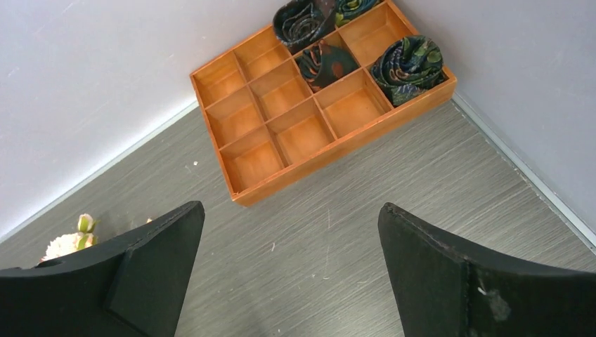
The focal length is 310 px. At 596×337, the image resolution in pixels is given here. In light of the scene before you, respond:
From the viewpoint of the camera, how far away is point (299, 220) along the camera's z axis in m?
0.449

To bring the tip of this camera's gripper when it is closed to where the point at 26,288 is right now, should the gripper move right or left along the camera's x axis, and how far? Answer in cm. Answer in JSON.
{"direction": "left", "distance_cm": 4.3}

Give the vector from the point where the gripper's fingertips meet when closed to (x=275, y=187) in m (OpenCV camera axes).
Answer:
(-0.026, 0.005, 0.309)

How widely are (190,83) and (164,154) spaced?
140mm

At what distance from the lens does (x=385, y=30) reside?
46.9 centimetres

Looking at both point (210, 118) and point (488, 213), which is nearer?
point (488, 213)

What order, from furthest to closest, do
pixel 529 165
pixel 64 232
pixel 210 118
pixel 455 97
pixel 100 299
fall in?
pixel 64 232 → pixel 210 118 → pixel 455 97 → pixel 529 165 → pixel 100 299

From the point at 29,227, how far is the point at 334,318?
0.639 meters

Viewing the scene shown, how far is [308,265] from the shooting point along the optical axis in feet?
1.395

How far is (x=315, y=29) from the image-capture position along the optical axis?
45.7cm

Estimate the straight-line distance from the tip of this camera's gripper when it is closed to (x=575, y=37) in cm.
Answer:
27.8

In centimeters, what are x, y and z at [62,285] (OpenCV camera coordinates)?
(-4.6, 2.3, 6.0)

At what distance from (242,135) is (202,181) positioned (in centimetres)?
11.7

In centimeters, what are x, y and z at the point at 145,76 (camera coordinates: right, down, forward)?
(-24.8, -16.0, 50.5)

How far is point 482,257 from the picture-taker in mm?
80

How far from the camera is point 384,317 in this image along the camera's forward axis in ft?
1.241

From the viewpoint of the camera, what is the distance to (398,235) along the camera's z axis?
0.122 m

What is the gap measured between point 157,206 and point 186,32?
0.295 meters

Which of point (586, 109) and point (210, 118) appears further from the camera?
point (210, 118)

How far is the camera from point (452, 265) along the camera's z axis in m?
0.081

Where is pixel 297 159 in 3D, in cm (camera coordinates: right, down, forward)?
(0.5, -2.1, 47.2)

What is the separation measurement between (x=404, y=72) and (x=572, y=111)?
0.172 meters

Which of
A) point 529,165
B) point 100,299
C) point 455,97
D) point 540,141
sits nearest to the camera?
point 100,299

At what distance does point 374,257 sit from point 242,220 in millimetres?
204

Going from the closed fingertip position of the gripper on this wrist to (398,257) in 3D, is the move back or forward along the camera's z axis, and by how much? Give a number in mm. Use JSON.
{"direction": "back", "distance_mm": 27}

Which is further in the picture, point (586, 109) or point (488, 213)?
point (488, 213)

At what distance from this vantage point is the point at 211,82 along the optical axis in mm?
553
